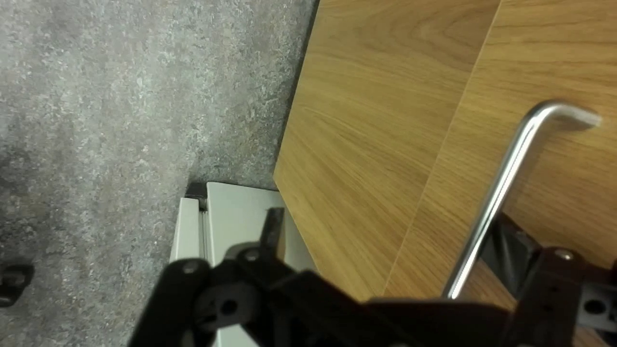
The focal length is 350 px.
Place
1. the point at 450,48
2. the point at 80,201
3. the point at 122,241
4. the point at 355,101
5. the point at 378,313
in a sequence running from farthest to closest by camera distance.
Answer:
the point at 122,241 > the point at 80,201 > the point at 355,101 > the point at 450,48 > the point at 378,313

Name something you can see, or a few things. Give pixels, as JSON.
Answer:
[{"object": "handle", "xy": [496, 193]}]

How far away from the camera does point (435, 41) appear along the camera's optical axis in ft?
1.115

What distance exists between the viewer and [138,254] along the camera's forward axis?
94.5 centimetres

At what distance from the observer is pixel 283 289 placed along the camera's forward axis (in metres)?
0.092

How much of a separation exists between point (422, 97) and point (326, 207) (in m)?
0.236

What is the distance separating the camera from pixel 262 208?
83.3 centimetres

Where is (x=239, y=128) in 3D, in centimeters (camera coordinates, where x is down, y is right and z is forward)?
(-11.4, -17.9, 89.4)

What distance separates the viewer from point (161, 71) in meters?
0.802

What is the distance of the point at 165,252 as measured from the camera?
961 mm

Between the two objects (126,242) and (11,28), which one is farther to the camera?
(126,242)

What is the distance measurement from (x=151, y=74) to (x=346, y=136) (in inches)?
21.04

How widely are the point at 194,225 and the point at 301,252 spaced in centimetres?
22.0

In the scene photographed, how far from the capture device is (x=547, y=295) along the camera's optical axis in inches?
3.48

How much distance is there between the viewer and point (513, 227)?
0.133 m

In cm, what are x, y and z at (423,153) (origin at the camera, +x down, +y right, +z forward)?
(-1.9, 10.7, 33.1)

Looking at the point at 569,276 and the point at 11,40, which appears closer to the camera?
the point at 569,276

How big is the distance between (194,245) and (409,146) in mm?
441
